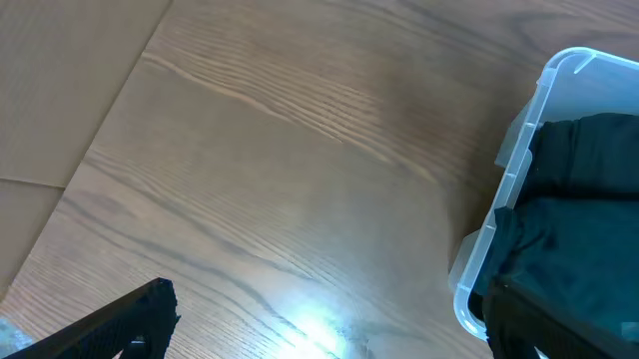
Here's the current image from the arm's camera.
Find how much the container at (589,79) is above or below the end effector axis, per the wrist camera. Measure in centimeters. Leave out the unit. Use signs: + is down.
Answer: -2.2
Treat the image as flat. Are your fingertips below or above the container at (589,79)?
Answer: below
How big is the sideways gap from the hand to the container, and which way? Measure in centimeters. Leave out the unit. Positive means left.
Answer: -26.8
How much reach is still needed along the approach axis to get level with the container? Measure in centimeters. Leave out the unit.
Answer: 26.2
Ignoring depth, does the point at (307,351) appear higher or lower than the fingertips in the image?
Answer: lower
